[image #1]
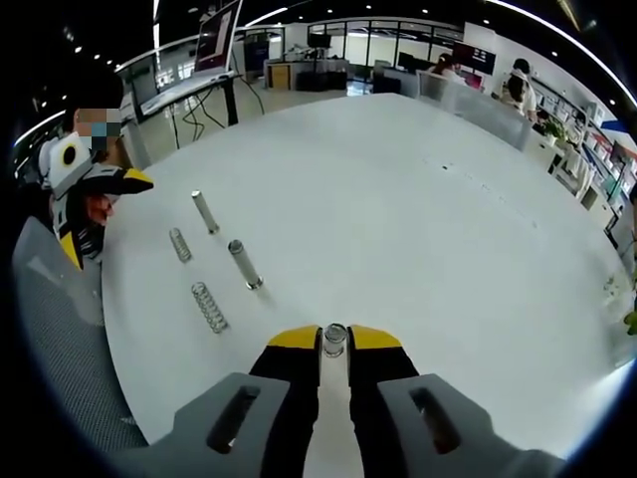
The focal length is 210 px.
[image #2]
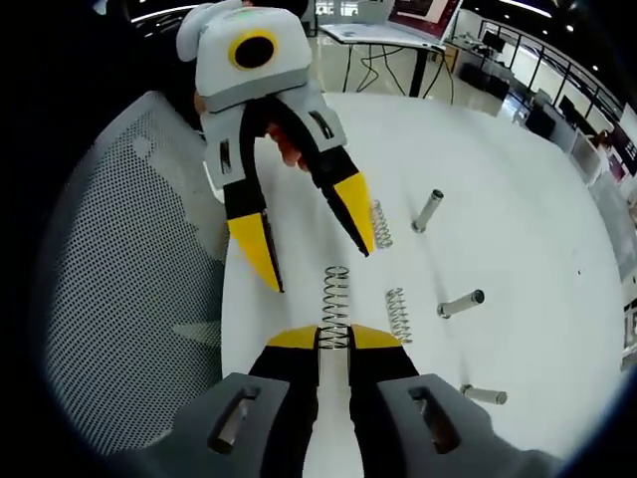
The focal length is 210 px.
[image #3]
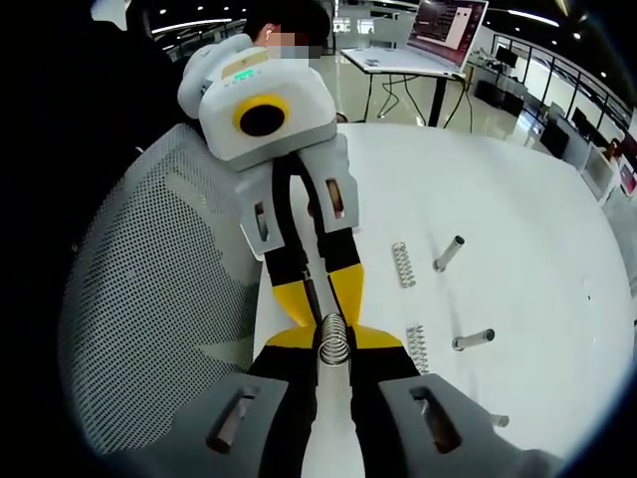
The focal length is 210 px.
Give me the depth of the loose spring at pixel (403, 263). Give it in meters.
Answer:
0.227 m
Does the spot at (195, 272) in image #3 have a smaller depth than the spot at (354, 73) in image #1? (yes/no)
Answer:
yes
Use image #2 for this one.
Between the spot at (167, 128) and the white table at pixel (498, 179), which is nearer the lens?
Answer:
the spot at (167, 128)
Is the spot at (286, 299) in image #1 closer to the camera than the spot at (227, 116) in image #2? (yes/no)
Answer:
no
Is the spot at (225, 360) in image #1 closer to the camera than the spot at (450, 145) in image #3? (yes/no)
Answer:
yes
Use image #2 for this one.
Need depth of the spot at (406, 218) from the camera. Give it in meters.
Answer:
0.224 m
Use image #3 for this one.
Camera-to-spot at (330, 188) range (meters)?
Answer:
0.128 m
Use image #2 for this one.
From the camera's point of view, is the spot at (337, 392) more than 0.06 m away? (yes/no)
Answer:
yes
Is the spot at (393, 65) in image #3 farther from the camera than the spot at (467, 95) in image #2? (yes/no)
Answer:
no
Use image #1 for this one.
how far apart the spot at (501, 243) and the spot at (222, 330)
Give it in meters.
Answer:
0.353 m
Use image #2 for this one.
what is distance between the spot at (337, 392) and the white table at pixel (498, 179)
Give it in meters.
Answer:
0.385 m
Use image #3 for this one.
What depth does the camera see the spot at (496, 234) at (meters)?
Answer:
0.238 m
